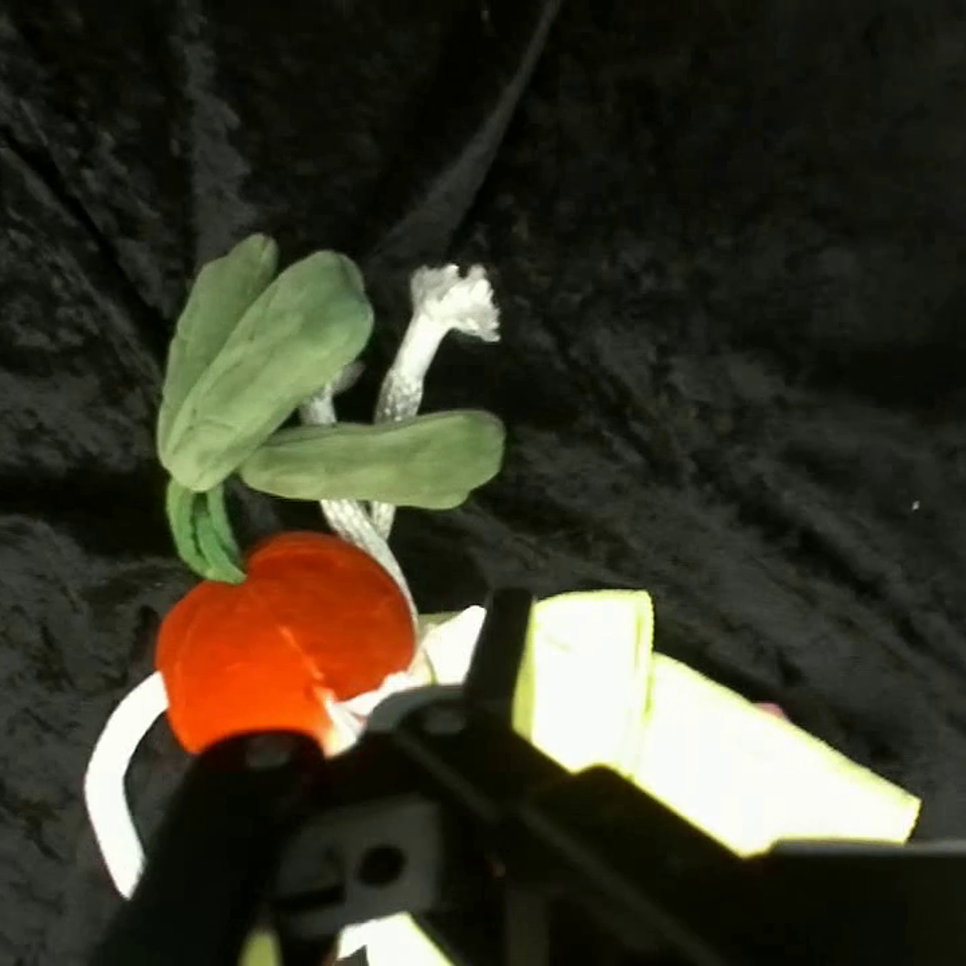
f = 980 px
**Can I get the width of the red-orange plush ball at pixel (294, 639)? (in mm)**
51 mm

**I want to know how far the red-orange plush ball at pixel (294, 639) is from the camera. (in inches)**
11.1 in

